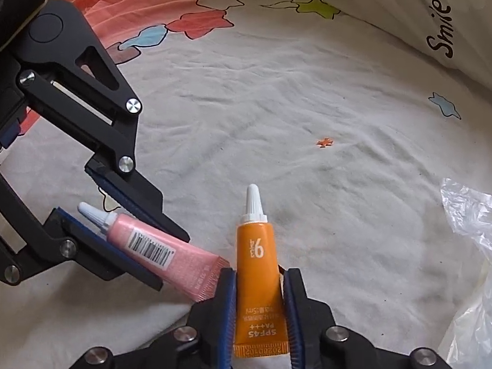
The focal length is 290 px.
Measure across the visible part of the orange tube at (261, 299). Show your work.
Actual size ≈ 6.4 cm
Endpoints: (261, 205), (261, 356)
Apparent size = 356 - 205 = 151 px
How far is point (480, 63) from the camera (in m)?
0.204
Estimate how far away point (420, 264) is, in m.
0.147
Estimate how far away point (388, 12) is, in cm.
24.4
